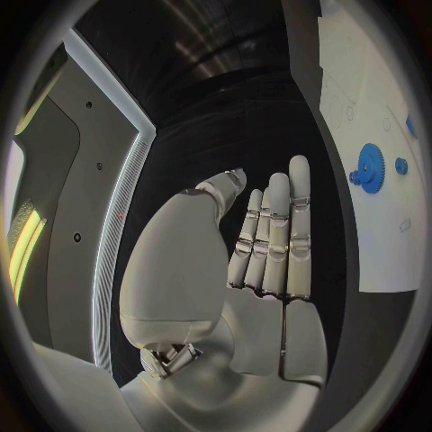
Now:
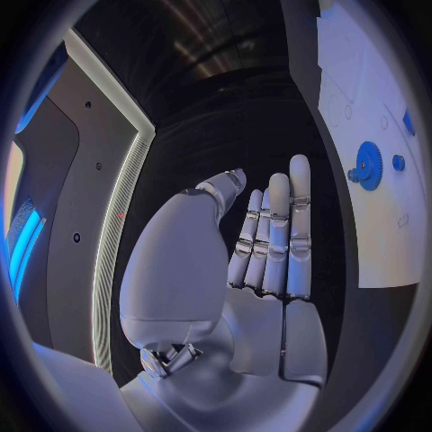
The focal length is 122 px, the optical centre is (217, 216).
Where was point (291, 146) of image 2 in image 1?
[291, 146]
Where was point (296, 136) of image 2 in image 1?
[297, 137]
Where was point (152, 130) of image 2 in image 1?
[153, 131]
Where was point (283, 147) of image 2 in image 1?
[284, 147]
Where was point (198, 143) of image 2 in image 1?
[199, 144]
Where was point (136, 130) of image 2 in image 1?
[137, 131]
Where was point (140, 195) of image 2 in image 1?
[141, 195]
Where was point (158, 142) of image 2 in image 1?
[159, 143]
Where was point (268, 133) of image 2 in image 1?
[269, 134]
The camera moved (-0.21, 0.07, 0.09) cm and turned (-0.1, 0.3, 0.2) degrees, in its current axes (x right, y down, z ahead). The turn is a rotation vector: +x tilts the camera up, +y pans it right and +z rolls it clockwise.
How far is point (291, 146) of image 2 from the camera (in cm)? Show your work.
In image 1: (291, 146)
Lens distortion: too large to triangulate
Depth by eye ~ 60.1 cm
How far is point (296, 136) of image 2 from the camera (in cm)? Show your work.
In image 1: (297, 137)
Lens distortion: too large to triangulate
Depth by eye ~ 59.7 cm
